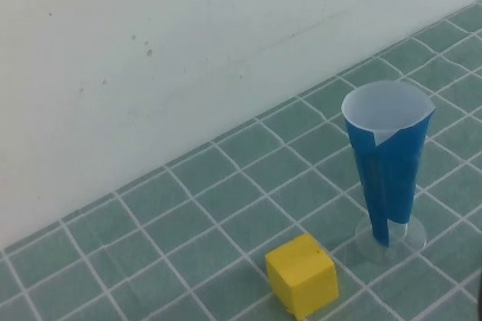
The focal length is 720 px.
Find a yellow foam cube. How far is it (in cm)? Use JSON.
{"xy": [301, 269], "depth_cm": 49.4}
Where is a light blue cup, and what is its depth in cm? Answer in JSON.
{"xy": [387, 113], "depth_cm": 49.0}
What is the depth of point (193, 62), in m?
0.640
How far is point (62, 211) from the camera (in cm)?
62.5
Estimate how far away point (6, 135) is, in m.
0.563
